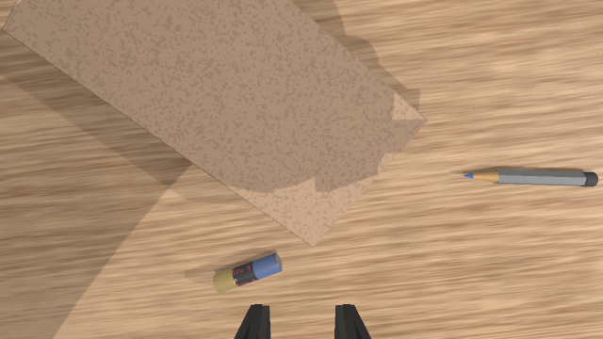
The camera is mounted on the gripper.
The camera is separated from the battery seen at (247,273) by 25 cm.
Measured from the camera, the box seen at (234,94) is 18 cm away.
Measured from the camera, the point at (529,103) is 23 cm away.
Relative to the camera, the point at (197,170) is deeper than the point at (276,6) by 8 cm.
